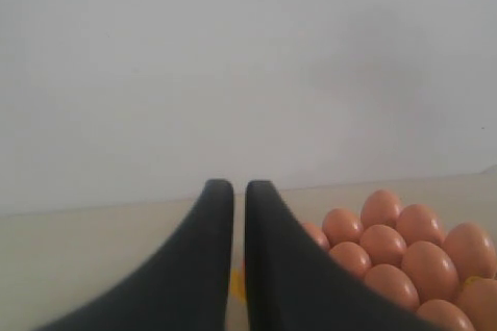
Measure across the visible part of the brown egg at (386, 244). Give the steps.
True size ≈ 3.3 cm
Edge pixels: (370, 256), (400, 235)
Apparent size = √((400 - 370)² + (256 - 235)²) = 37 px
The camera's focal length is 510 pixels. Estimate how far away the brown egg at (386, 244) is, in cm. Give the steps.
Distance = focal length × true size / apparent size = 510 × 3.3 / 37 = 45.5 cm
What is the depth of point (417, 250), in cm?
42.2
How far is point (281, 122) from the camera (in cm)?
68.8
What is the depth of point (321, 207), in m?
0.657
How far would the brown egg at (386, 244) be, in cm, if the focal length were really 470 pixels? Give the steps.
Distance = focal length × true size / apparent size = 470 × 3.3 / 37 = 41.9 cm
